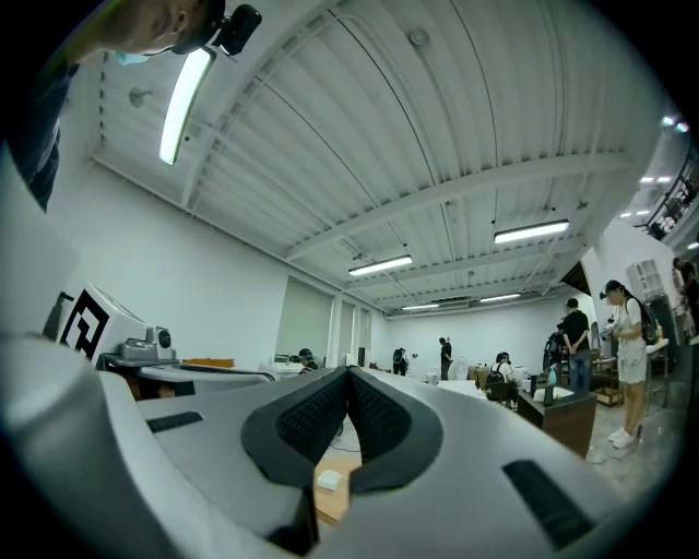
The camera is separated from the spot at (326, 199) by 6 feet.
The depth of the spot at (399, 230) minus the depth of the spot at (415, 152) comes out to 4 feet.
The z-distance from the camera to the spot at (401, 197) is 6 feet.
The camera's distance to the spot at (380, 203) comes out to 6 feet.
Between the spot at (438, 205) and the spot at (433, 295), the greater distance from the camera belongs to the spot at (433, 295).
In the real scene, the spot at (399, 230) and the spot at (433, 295) are separated by 10 feet, point to point.
